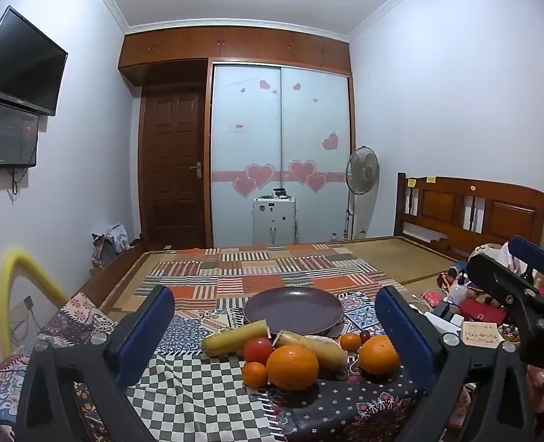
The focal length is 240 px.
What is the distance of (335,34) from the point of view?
6.926 feet

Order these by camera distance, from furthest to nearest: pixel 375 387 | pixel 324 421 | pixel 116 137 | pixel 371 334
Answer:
pixel 116 137 → pixel 371 334 → pixel 375 387 → pixel 324 421

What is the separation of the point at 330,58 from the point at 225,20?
1235mm

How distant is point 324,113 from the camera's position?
233.3 cm

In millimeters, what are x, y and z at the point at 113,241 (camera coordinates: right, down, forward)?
(-1296, 168, 1665)

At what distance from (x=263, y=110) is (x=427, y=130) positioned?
1531 mm

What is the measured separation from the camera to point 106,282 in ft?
2.68

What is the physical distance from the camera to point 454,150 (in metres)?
1.17

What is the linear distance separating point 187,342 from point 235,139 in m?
2.12

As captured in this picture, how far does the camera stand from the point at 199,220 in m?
2.84

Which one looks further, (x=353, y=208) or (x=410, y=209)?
(x=353, y=208)

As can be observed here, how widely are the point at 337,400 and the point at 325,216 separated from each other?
2341 millimetres

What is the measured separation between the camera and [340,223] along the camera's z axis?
255.4 centimetres

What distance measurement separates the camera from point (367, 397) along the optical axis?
234 millimetres

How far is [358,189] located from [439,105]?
1.02 meters

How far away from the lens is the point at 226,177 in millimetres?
2283

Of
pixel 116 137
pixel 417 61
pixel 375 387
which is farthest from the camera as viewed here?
pixel 116 137

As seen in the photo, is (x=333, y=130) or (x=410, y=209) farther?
(x=333, y=130)

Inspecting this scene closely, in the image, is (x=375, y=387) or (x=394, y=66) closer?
(x=375, y=387)

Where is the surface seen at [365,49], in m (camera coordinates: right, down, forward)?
(0.978, -1.803, 1.921)

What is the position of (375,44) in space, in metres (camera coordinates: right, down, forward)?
(1.012, -1.737, 1.751)

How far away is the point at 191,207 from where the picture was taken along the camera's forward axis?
280.7cm

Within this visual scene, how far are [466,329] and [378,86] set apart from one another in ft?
7.20
